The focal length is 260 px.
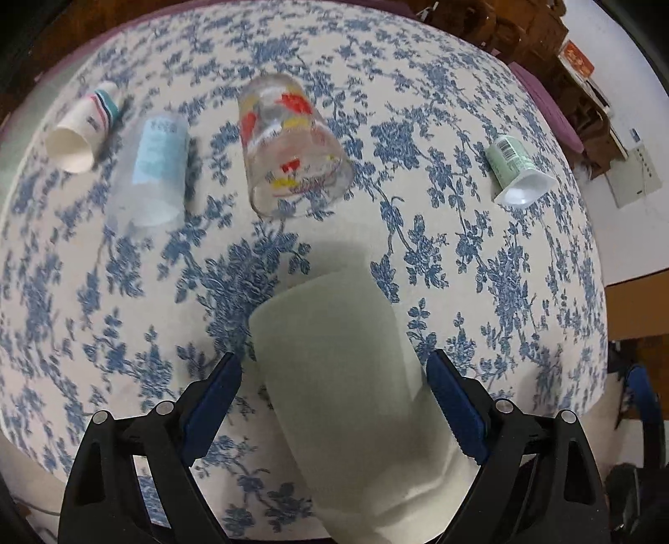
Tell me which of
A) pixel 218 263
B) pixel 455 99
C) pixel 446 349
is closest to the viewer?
pixel 218 263

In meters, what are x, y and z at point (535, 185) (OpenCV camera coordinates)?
(0.211, -0.104, 0.193)

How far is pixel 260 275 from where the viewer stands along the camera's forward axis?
16.4 cm

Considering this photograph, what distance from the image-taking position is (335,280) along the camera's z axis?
0.465 ft

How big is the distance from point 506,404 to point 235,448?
16.1cm

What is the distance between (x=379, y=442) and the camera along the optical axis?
0.115 m

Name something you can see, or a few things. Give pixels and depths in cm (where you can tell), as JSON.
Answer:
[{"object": "pale grey-white cup", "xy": [356, 402], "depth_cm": 12.2}, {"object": "green yoghurt pot", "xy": [517, 168], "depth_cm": 18.3}, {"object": "striped paper cup", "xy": [84, 134]}, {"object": "blue label", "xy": [155, 172], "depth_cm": 11.3}]

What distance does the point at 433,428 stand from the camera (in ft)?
0.390

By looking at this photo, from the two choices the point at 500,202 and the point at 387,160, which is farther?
the point at 500,202

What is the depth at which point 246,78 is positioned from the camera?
0.636ft

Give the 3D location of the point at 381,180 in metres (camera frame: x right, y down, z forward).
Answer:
(0.038, -0.084, 0.195)

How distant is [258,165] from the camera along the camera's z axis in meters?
0.124

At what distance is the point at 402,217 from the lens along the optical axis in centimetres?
19.3

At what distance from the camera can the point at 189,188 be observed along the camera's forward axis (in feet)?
0.537

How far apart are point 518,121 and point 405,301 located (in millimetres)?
401

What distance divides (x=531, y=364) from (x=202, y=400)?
10.90 inches

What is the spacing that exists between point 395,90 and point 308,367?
11.56 inches

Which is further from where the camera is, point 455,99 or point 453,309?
point 455,99
